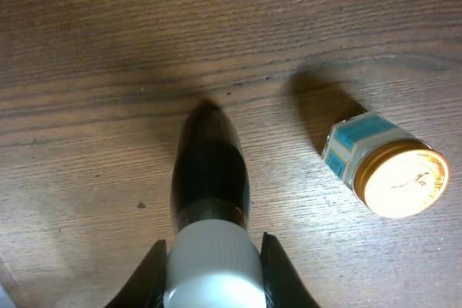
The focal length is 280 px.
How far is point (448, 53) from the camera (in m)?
0.153
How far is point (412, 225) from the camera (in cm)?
20.3
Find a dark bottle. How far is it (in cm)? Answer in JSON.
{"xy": [210, 192], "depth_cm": 9.4}
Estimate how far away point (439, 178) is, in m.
0.127
